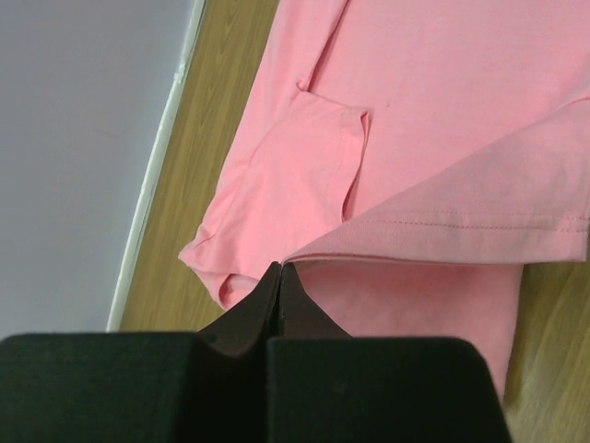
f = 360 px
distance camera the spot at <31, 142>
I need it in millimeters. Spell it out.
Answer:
Four hundred thirty millimetres.
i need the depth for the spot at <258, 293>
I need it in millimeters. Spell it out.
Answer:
One hundred eight millimetres.
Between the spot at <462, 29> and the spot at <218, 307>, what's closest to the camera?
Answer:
The spot at <462, 29>.
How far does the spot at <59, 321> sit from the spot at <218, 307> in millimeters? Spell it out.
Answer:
Two hundred eighty-seven millimetres.
